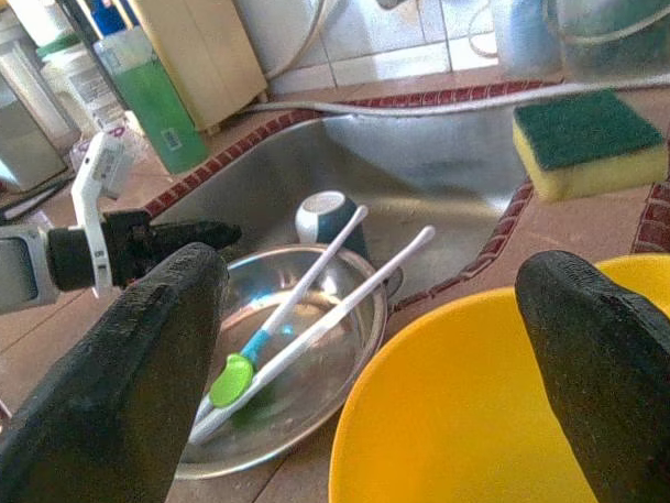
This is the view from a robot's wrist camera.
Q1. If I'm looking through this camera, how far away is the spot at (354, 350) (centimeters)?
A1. Around 21.2cm

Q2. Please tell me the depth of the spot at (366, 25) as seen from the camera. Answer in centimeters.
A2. Around 57.7cm

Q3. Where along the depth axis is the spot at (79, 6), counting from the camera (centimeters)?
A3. Around 61.6cm

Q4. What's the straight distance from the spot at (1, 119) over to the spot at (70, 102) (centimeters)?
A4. Around 11.1cm

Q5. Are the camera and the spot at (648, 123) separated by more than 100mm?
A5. Yep

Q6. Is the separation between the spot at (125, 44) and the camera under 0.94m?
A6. Yep

